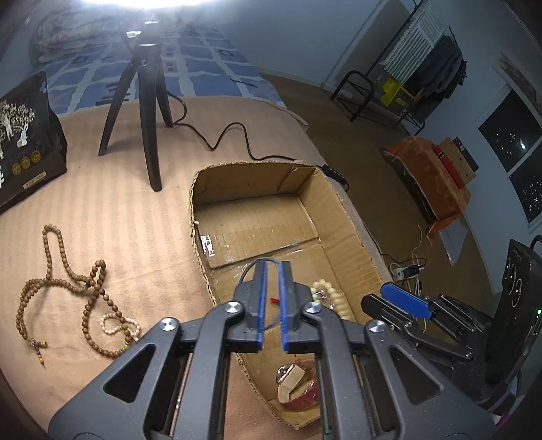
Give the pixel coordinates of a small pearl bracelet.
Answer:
(118, 325)

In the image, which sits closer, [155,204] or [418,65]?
[155,204]

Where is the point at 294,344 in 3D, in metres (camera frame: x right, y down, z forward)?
(0.008, 0.048, 0.066)

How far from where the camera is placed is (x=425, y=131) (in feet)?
7.045

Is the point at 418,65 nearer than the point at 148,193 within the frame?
No

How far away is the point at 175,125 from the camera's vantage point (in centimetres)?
31.0

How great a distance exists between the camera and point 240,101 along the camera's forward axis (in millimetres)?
420

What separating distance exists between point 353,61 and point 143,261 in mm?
2253

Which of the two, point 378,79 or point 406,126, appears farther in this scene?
point 406,126

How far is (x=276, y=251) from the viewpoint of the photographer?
0.252m

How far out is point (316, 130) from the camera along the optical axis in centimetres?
121.1

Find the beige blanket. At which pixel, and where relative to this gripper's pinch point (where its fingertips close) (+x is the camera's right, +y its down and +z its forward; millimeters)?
(118,210), offset (-184, -39, 73)

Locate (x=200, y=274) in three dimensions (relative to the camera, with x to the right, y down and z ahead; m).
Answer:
(-0.076, 0.065, 0.208)

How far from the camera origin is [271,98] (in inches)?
19.81

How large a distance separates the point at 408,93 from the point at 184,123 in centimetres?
220.5

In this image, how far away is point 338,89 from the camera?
1.556 metres

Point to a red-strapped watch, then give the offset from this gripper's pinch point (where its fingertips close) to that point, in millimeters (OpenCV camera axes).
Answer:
(298,386), offset (30, 157, 41)

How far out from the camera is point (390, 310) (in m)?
0.133

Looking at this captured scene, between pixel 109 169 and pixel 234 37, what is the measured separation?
1.470 meters

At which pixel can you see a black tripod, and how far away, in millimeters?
[149,111], 183 millimeters

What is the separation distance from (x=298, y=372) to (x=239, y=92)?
56.9cm
